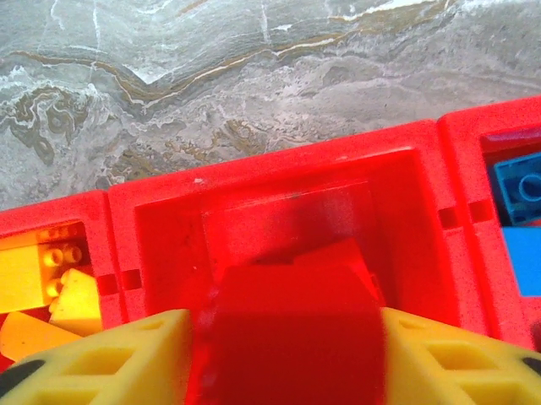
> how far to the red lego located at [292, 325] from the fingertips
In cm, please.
About 1.4 cm.
